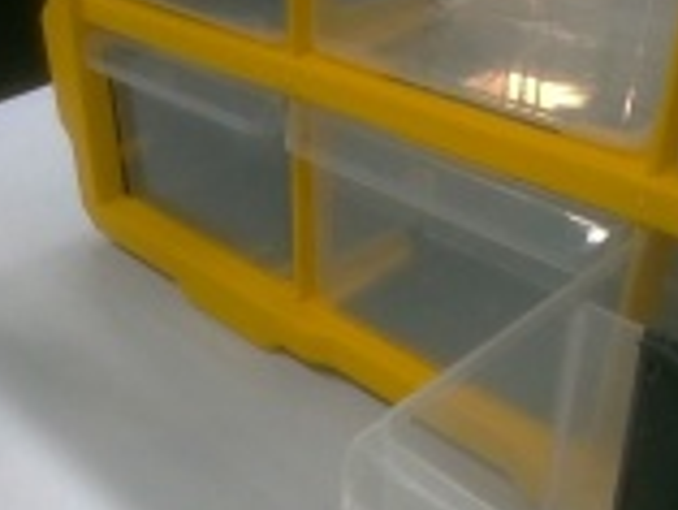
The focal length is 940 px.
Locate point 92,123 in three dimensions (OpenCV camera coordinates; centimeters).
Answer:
(-10.8, -5.8, 40.3)

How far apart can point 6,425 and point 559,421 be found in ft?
0.65

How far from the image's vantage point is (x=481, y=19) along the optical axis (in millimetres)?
265

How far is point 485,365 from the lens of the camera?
205mm

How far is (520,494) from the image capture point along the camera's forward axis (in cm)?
24.3

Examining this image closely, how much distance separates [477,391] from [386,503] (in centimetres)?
4.1

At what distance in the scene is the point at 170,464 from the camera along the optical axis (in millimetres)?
316

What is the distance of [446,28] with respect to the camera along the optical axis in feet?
0.90

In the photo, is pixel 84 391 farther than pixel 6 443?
Yes

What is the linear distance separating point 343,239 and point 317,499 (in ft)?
0.29

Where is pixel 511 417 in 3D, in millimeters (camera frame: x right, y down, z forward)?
(39, 38, 222)

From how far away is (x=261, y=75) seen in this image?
1.037 ft

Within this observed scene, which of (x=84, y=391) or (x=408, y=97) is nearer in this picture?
(x=408, y=97)

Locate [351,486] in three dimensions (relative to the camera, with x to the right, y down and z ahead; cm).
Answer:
(0.2, 4.4, 18.0)

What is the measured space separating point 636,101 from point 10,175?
1.165ft

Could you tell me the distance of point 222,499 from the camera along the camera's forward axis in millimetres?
303

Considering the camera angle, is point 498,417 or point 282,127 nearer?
point 498,417

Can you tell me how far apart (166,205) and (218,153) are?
4.9 centimetres

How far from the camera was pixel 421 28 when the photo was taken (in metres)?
0.28

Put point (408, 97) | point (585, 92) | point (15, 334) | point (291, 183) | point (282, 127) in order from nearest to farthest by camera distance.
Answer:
point (585, 92), point (408, 97), point (282, 127), point (291, 183), point (15, 334)

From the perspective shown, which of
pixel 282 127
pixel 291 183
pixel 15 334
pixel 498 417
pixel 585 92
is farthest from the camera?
pixel 15 334

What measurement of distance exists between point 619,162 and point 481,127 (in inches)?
1.52

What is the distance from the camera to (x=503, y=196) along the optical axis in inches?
10.40
